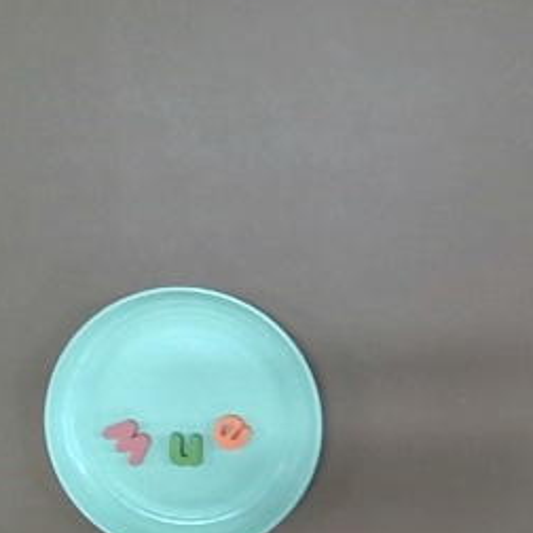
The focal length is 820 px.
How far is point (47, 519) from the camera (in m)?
0.625
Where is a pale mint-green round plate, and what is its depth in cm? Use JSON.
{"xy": [185, 426], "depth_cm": 61.0}
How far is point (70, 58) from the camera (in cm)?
58.3
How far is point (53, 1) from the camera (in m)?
0.578
